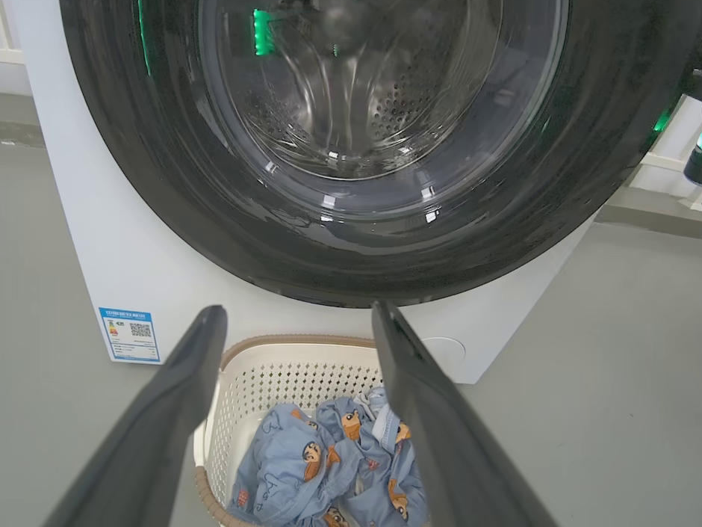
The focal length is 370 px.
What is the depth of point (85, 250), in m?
0.397
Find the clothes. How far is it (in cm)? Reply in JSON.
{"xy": [325, 466], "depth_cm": 41.4}
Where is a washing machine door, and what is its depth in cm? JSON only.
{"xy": [206, 176], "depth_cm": 33.4}
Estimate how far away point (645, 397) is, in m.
0.646
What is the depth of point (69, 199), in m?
0.361
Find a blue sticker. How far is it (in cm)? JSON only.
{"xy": [130, 334], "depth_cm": 48.1}
